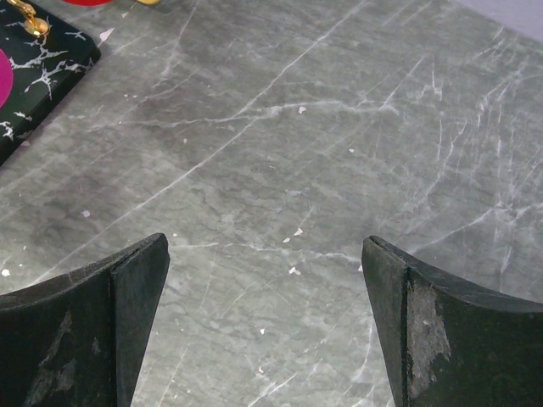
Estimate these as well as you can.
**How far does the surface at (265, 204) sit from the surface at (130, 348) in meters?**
0.263 m

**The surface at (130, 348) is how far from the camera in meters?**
0.108 m

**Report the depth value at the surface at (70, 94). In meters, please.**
0.388 m

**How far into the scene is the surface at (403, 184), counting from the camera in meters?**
0.379 m

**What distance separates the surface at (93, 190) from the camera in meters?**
0.360 m

